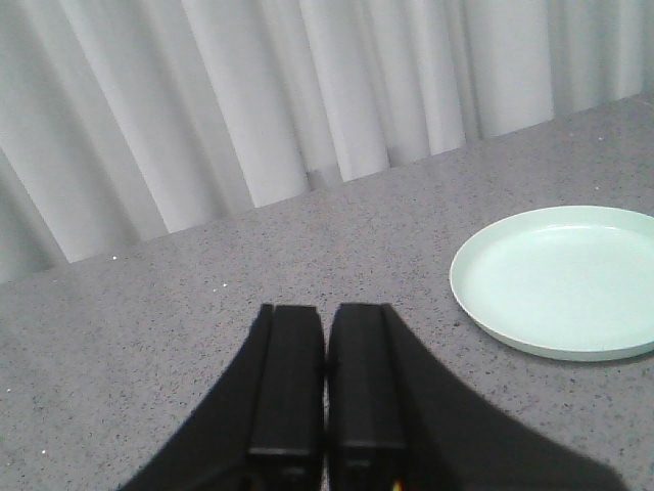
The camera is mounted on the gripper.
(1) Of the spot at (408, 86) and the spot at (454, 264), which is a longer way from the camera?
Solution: the spot at (408, 86)
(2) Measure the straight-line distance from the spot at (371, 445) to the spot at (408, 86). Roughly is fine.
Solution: 65 cm
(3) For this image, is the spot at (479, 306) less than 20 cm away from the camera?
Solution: no
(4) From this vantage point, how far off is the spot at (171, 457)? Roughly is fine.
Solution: 7 cm
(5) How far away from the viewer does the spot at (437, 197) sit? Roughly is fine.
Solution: 60 cm
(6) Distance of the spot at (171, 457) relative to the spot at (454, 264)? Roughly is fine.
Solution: 40 cm
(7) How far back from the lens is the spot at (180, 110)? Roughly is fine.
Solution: 68 cm
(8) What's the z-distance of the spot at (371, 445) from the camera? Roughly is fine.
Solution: 8 cm
